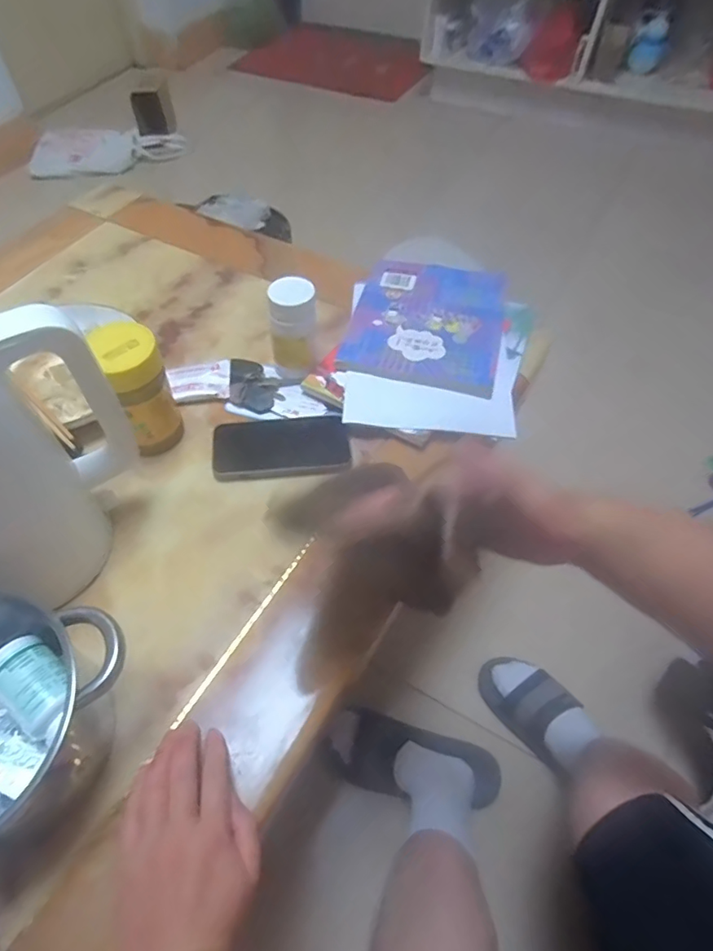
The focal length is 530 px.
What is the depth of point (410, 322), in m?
0.644
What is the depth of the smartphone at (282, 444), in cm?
56.9
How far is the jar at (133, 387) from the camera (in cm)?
54.6
